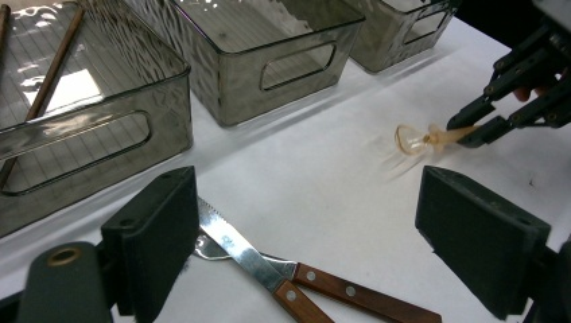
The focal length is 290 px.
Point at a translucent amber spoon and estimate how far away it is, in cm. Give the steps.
Position in the image: (412, 140)
Edges: (435, 125), (436, 149)
Apparent size = sqrt((436 - 435)^2 + (149 - 125)^2) = 24 px
Real size: about 2.5 cm
Distance from the camera = focal length * real size / apparent size = 290 * 2.5 / 24 = 30.2 cm
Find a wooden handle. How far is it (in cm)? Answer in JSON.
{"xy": [387, 307], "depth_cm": 18.2}
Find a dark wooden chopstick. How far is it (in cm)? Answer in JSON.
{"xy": [38, 106], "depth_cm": 23.3}
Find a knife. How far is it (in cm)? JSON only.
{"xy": [302, 308], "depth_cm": 17.3}
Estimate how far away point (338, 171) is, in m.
0.253
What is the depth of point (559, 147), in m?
0.330
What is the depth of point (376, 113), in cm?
30.9
